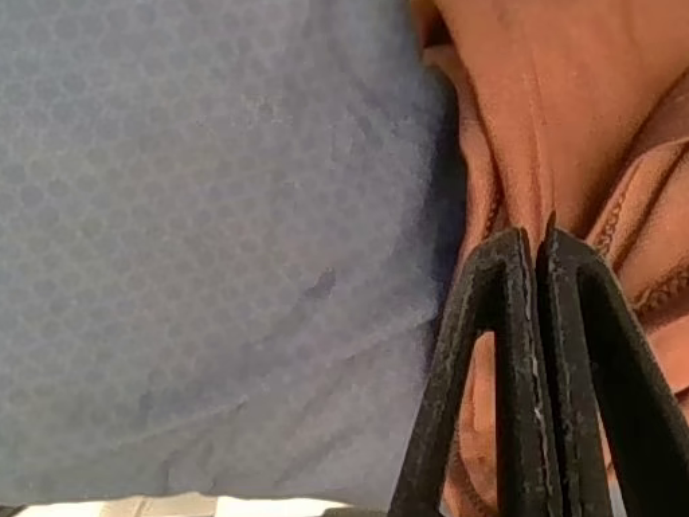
depth from camera for the spot at (x=96, y=300)
Tell me briefly. Answer: That's 0.283m.
Camera distance of the spot at (x=175, y=19)? Tell me briefly. Answer: Approximately 0.269m.
In three-dimensional space, how far apart are the garment at (x=669, y=101) and the spot at (x=571, y=352)? Tell me briefly. Answer: Straight line: 0.219m.
Camera distance of the garment at (x=669, y=101)? Tell me briefly. Answer: It's 0.290m away.
The spot at (x=96, y=300) to the spot at (x=375, y=480), how far? Tell me briefly. Answer: Approximately 0.158m.
Compare the depth of the spot at (x=571, y=352) and the spot at (x=109, y=314); which is closer to the camera? Tell me briefly. Answer: The spot at (x=571, y=352), it seems.
please estimate depth for the spot at (x=588, y=457)
Tell me briefly. Answer: The spot at (x=588, y=457) sits about 0.086m away.
From the viewpoint of this shot, is the spot at (x=412, y=298) under 0.2m away? Answer: no
